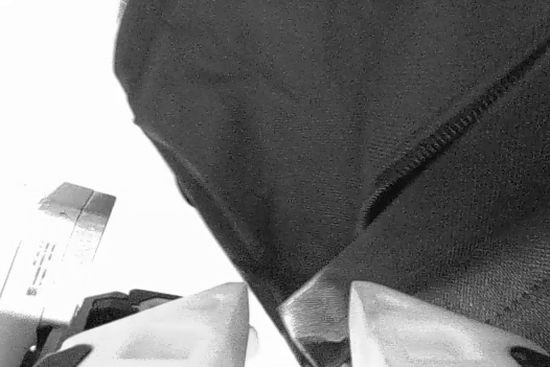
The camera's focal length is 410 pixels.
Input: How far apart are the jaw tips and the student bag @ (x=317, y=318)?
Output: Approximately 0.082 metres.
